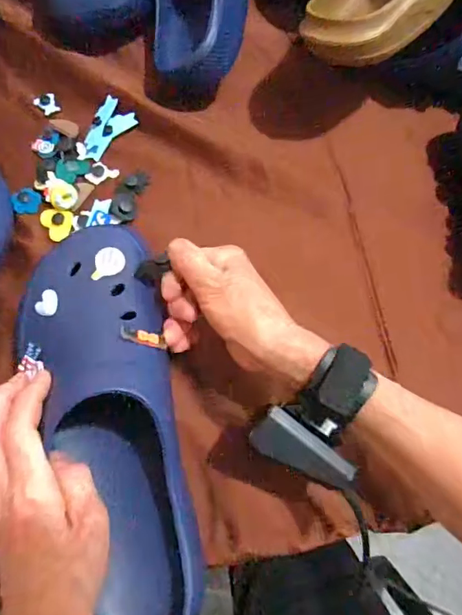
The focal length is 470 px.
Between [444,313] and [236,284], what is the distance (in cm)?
22.8

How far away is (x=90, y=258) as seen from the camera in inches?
14.15

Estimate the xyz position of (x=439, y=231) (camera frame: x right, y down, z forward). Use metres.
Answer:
(0.203, -0.075, 0.447)

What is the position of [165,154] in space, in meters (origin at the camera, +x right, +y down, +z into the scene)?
(-0.066, -0.156, 0.461)

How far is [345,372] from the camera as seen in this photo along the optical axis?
300 millimetres

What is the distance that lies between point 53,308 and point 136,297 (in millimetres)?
61

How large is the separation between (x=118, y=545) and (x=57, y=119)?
1.235 ft

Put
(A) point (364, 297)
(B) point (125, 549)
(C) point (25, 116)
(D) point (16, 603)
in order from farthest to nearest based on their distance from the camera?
1. (C) point (25, 116)
2. (A) point (364, 297)
3. (B) point (125, 549)
4. (D) point (16, 603)

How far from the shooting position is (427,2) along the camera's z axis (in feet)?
1.160

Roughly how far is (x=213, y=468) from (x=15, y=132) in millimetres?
393

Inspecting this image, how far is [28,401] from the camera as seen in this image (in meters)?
0.305

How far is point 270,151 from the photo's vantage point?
0.457 metres

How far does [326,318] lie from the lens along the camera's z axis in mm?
426

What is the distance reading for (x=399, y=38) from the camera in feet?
1.215

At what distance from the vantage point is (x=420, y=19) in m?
0.365

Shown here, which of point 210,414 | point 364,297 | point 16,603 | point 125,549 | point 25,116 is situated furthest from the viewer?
point 25,116

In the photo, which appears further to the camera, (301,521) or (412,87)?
(412,87)

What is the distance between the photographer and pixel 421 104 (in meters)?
0.463

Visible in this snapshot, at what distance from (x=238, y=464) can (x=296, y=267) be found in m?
0.181

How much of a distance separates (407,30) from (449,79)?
10.6cm

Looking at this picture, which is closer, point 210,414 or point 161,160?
point 210,414

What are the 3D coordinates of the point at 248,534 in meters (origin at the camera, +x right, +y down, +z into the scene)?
(0.014, 0.165, 0.373)
